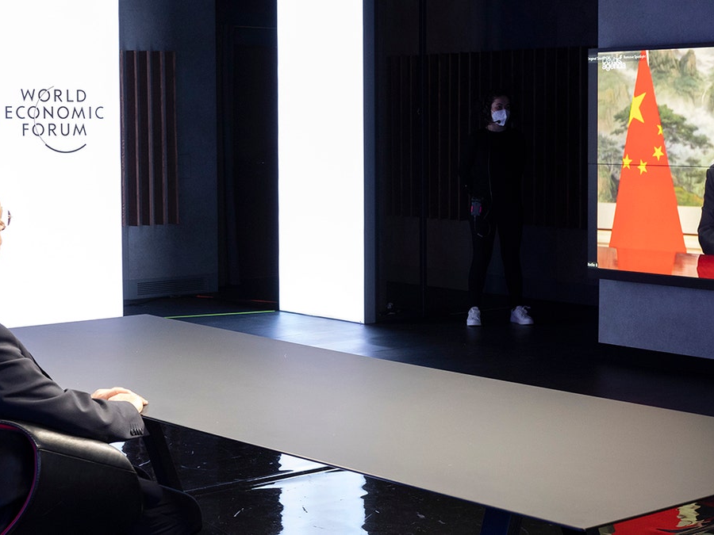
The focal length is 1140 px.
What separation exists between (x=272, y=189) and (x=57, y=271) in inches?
102

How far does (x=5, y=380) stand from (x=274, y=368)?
1.09 metres

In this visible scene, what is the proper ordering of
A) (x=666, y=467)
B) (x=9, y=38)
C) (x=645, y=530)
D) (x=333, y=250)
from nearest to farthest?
1. (x=666, y=467)
2. (x=645, y=530)
3. (x=9, y=38)
4. (x=333, y=250)

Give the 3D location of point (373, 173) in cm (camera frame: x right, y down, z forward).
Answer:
(12, -67, 809)

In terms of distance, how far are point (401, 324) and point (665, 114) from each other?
104 inches

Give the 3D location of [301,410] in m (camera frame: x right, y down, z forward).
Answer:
(-0.13, 0.35, 2.73)

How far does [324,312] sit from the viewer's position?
8.51m

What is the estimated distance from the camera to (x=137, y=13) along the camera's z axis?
901 cm

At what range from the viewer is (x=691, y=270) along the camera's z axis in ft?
21.2

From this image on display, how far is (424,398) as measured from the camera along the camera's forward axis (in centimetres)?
289

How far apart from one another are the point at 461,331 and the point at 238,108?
111 inches

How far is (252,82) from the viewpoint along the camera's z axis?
9338 millimetres

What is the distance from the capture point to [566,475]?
2.19 metres

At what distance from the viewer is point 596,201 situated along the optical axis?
691 centimetres

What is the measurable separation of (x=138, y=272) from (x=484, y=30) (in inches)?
138

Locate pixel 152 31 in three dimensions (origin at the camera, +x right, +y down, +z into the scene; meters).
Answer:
(-1.63, -1.89, 9.06)

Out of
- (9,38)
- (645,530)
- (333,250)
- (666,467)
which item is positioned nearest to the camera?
(666,467)

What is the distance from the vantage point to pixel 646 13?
6.65 meters

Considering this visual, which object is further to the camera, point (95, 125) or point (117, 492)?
point (95, 125)

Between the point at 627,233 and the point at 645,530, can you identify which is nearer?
the point at 645,530

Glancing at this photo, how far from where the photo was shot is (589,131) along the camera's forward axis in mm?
6895

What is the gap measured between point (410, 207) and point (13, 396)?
7879mm

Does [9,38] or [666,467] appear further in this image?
[9,38]
